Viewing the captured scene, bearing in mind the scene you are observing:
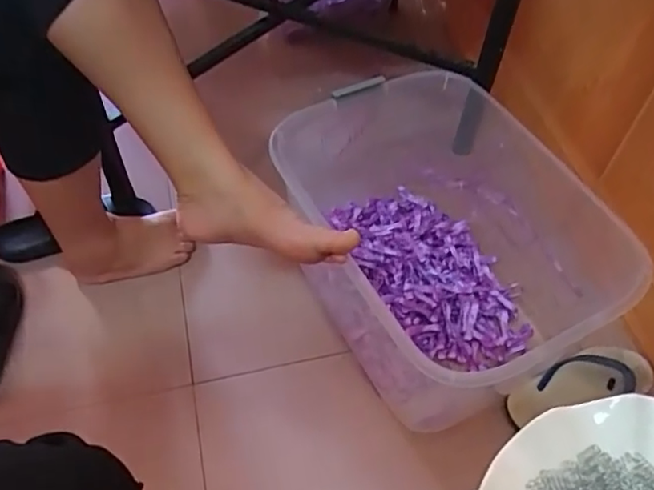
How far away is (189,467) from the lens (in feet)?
2.780

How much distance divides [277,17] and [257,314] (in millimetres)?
545

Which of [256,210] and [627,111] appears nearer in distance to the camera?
[256,210]

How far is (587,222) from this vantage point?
948mm

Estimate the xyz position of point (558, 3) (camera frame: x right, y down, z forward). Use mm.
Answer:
(352, -368, 892)

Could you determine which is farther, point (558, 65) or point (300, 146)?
point (300, 146)

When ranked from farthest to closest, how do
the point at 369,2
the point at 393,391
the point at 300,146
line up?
the point at 369,2, the point at 300,146, the point at 393,391

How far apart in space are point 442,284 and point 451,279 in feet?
0.061

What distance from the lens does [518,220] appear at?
99.2 cm

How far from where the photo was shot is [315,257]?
662 mm

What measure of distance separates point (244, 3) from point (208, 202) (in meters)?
0.579

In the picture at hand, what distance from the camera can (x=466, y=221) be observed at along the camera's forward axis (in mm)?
1009

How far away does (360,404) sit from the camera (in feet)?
2.770

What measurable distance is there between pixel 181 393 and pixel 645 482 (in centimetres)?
67.1

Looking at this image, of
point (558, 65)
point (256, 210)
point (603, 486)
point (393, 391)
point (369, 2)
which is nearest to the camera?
point (603, 486)

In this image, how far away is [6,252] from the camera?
0.942 metres

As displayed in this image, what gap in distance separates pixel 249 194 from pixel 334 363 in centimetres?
32.4

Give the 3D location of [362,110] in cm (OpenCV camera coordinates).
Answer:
(6.2, -23.3, 102.2)

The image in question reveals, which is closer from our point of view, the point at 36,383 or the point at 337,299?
the point at 337,299

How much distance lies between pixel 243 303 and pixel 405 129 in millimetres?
432

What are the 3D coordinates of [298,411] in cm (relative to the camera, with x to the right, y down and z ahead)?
(-4.2, 24.4, 85.1)

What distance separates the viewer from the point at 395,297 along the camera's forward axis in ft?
2.920

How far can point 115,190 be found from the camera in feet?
3.464
